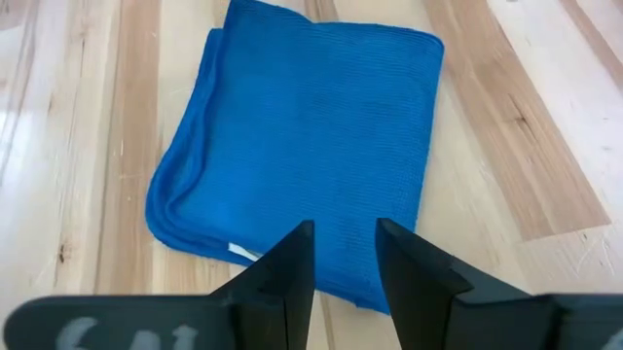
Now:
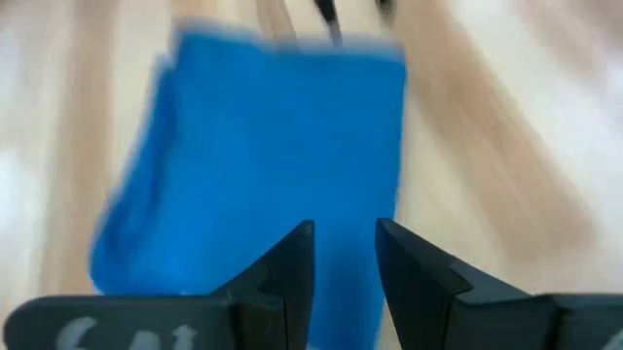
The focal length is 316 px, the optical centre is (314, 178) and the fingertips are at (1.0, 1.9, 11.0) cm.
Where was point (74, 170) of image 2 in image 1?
[126, 125]
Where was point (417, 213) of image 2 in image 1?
[441, 190]
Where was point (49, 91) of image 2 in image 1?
[103, 48]
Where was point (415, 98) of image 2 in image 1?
[447, 78]
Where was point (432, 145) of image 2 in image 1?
[459, 124]
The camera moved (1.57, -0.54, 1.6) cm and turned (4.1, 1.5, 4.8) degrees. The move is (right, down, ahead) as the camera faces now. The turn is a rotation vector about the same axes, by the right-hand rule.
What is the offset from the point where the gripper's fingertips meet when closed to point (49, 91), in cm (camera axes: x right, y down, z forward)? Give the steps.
Same point in image 1: (103, 48)
Lens distortion: small
Without the rotation = (103, 48) rotated by (-4.1, -1.5, -4.8) degrees = (87, 90)
Disparity in x = 87 - 49 = 38 px
Pixels from centre = 87 - 314 = -227 px
Depth = (focal length × move right - pixels from centre × move ahead) / disparity = (316 × 1.57 - (-227) × 1.6) / 38 = (496.12 - (-363.2)) / 38 = 859.32 / 38 = 22.6 cm
Right of the camera ≈ -19.2 cm
Down from the camera ≈ -6.3 cm
From the fingertips = (right, down, depth) - fingertips = (-19.2, -6.3, 22.6) - (1.0, 1.9, 11.0) = (-20.2, -8.2, 11.6) cm
Between the fingers? no
